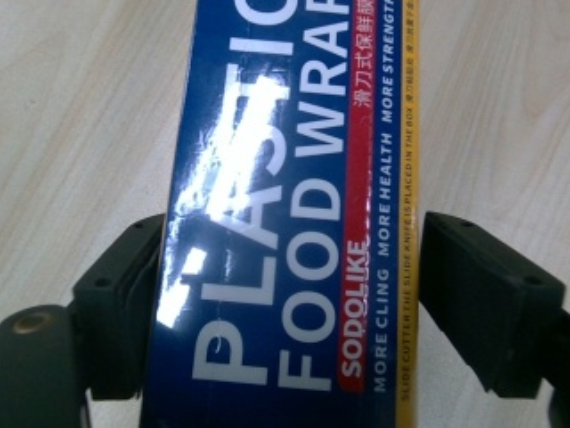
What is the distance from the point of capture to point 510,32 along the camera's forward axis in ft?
0.52

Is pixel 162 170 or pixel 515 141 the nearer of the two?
pixel 162 170

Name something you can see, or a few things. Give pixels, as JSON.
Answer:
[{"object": "food wrap box", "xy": [285, 214]}]

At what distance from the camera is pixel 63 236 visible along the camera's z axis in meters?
0.12

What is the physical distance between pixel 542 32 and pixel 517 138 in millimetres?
48

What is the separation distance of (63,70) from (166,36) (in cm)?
3.8

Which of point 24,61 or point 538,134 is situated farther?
point 538,134

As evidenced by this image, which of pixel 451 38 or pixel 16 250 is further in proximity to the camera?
pixel 451 38

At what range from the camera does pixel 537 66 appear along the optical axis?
0.16 m

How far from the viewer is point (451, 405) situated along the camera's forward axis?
0.427 feet

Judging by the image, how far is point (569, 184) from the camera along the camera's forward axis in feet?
0.49

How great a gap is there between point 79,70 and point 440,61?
13.4 cm

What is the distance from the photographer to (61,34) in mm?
132

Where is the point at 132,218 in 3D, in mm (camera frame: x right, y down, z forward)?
(-51, 1, 125)

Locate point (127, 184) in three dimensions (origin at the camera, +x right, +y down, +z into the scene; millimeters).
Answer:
(-53, -10, 127)

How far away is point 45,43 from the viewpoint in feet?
0.43

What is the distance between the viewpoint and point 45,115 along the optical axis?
0.13 m
